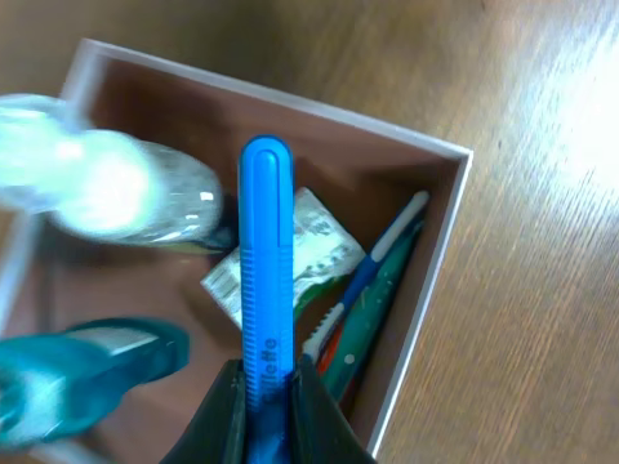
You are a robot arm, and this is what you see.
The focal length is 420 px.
Question: Tell me how far into the scene the spot at pixel (515, 169) sits, measured from the camera.
Answer: about 27.5 centimetres

Question: Please tell me the depth of the spot at pixel (359, 295) as seen from the camera.
Answer: about 24.9 centimetres

Question: Find the depth of the spot at pixel (466, 380).
Answer: about 26.4 centimetres

Question: i need the depth for the spot at pixel (66, 369)
Answer: about 15.1 centimetres

Question: Based on this photo, what's the distance between the spot at pixel (359, 295) and the spot at pixel (539, 321)?
Answer: about 11.3 centimetres

Question: In this picture, how far from the camera is the spot at pixel (539, 321)?
Answer: about 26.6 centimetres

Question: how far away is the spot at pixel (602, 178) from the spot at pixel (461, 53)
Answer: about 11.8 centimetres

Question: So how far away from us is the spot at pixel (602, 178) in this picture?
Answer: about 27.3 centimetres

